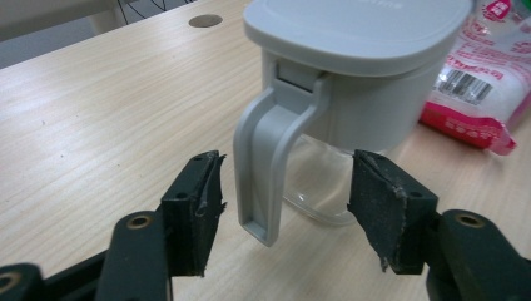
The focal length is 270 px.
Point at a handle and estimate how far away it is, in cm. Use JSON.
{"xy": [288, 105], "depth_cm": 10.1}
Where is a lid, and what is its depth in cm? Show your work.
Location: (367, 38)
Endpoints: (249, 38), (452, 38)
Apparent size = 452 - 249 = 203 px
Real size ≈ 6.8 cm
Distance = focal length · real size / apparent size = 270 · 6.8 / 203 = 9.0 cm
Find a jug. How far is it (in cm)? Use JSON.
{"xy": [355, 53], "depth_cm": 8.0}
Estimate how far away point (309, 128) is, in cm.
11.6
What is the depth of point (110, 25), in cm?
153.8
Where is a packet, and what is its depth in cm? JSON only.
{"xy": [479, 103], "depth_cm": 18.2}
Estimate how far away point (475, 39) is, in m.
0.239
